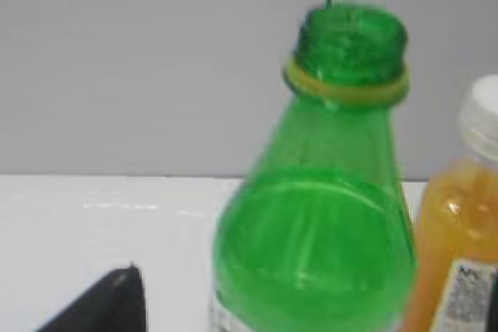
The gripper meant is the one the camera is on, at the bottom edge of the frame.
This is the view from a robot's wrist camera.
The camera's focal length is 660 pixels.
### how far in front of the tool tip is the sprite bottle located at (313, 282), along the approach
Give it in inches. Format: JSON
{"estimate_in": 1.9}

